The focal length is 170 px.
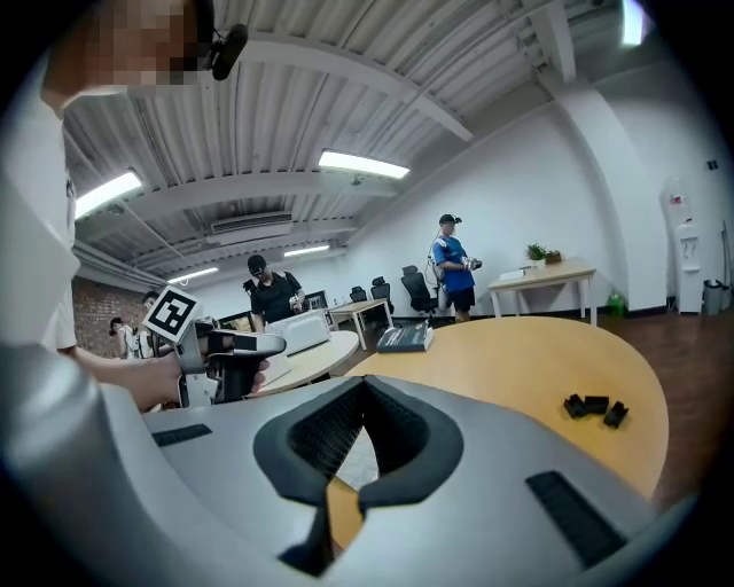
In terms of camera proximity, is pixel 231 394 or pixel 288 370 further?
pixel 288 370

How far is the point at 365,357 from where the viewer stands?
2570 millimetres

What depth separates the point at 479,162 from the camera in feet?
6.087

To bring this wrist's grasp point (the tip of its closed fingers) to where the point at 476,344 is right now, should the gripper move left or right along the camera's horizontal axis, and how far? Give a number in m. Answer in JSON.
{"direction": "right", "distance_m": 0.455}

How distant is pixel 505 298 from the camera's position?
2129mm

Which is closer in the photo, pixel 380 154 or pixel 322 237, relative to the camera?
pixel 380 154

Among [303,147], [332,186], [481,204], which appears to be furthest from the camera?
[332,186]

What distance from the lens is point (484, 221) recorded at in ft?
7.002

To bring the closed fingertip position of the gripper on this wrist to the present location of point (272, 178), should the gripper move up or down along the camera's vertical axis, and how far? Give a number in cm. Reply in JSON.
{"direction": "up", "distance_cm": 160.8}

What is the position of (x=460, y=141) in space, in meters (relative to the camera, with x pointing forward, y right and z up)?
(1.893, 1.414, 2.214)

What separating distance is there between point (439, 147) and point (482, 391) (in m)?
3.265

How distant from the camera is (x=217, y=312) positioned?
395.9 cm

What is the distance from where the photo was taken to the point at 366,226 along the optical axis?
4325 mm

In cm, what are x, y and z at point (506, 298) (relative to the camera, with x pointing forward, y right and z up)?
(211.2, 205.8, -11.2)

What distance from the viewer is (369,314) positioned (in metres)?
4.196

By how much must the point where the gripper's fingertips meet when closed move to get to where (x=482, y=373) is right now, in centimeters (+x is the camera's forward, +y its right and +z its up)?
(32.7, 35.9, -19.4)

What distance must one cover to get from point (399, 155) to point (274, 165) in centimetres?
193.6

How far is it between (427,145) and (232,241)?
3835mm

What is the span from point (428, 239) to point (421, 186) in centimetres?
98.0

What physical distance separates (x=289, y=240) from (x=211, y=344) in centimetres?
502.3

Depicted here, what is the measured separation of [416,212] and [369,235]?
1.562 m

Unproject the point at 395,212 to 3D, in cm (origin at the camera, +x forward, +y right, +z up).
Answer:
(347.4, 64.3, 167.0)

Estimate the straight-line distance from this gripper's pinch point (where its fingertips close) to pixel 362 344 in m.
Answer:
2.994

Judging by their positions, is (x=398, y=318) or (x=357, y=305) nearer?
(x=357, y=305)

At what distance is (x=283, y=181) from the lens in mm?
2057

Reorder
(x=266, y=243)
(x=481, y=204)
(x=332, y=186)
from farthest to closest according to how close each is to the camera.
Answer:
(x=266, y=243), (x=332, y=186), (x=481, y=204)

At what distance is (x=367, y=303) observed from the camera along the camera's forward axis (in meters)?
3.511
